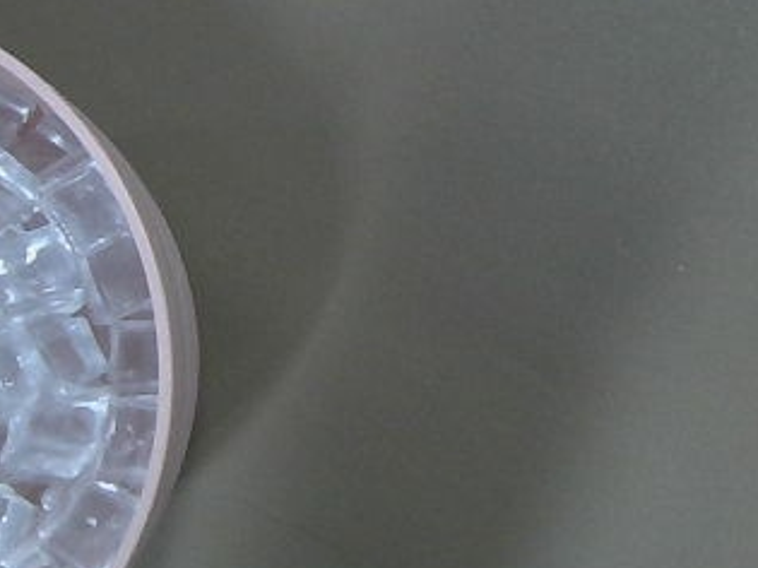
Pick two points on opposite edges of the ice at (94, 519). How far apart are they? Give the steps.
True size ≈ 2.5 cm
Edge pixels: (65, 563), (116, 487)
Size in pixels = √((116 - 65)² + (563 - 487)²) = 92 px
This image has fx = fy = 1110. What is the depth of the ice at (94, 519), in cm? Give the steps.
Depth = focal length × true size / size in pixels = 1110 × 2.5 / 92 = 30.2 cm
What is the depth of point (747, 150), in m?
0.357
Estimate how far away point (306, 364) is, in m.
0.372
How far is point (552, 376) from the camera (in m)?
0.363
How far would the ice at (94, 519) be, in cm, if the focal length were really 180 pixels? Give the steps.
Depth = focal length × true size / size in pixels = 180 × 2.5 / 92 = 4.9 cm
